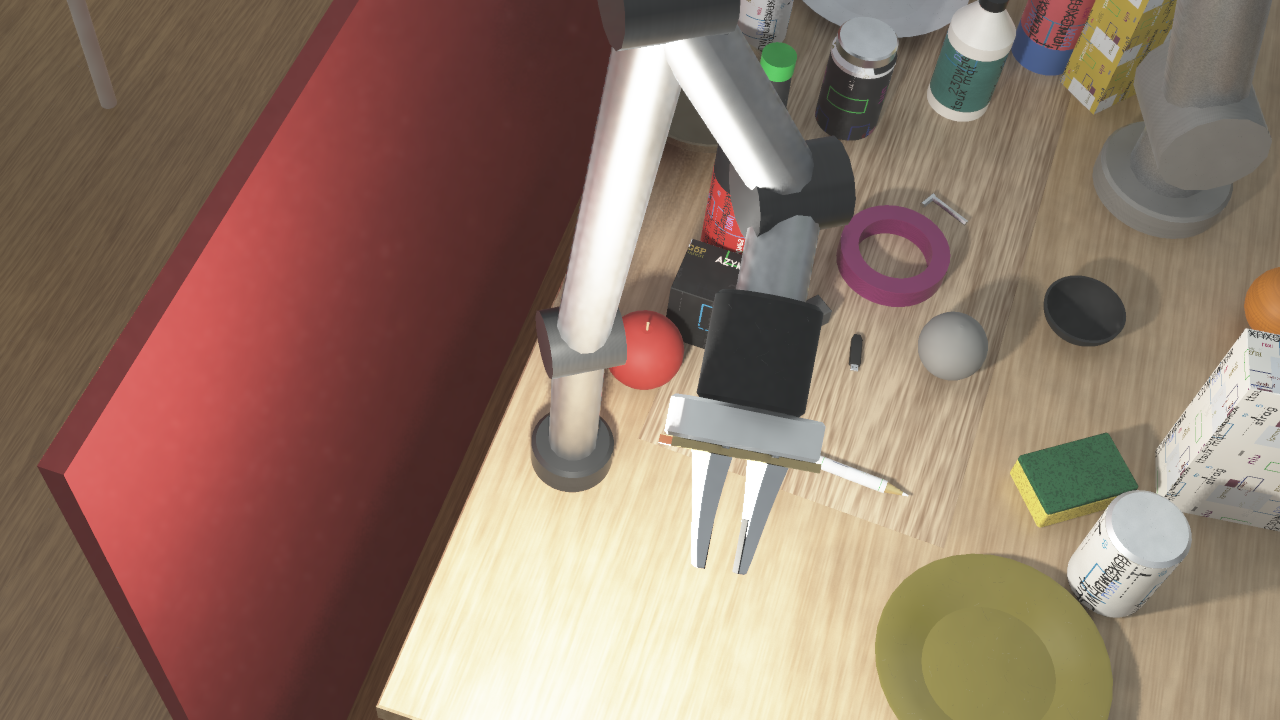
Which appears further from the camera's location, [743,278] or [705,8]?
[743,278]

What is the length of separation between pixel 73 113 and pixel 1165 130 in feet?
6.242

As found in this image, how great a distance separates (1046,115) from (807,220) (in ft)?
2.816

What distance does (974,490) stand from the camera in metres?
1.385

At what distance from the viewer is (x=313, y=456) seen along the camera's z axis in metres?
1.535

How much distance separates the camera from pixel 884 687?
1249 mm

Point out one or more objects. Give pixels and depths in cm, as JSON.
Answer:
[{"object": "hex key", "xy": [944, 207], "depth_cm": 156.6}, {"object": "bottle", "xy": [971, 60], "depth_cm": 156.7}]

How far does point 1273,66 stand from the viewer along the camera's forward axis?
5.678ft

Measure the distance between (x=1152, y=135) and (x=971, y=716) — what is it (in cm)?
62.9

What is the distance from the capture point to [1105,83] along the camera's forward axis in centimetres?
162.6

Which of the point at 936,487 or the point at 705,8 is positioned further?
the point at 936,487

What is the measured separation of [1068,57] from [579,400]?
783 millimetres

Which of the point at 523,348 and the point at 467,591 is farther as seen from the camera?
the point at 523,348

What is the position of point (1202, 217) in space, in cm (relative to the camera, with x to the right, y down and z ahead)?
(58.9, -14.9, 154.9)

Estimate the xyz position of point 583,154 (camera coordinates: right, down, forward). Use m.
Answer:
(-0.095, -0.346, 2.494)

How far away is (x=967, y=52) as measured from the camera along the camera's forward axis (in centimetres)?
156.2

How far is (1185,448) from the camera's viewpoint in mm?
1340

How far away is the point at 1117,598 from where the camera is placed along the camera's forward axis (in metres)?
1.288
